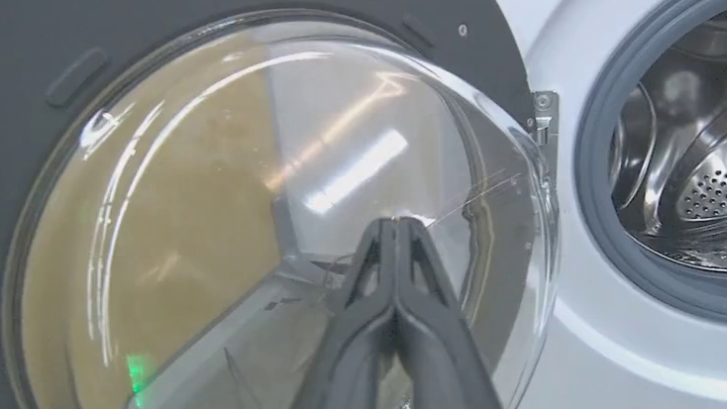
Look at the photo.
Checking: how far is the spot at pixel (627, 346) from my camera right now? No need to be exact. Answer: 493mm
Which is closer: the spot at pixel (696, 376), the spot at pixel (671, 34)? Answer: the spot at pixel (671, 34)
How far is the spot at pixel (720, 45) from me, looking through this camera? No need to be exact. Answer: 633mm
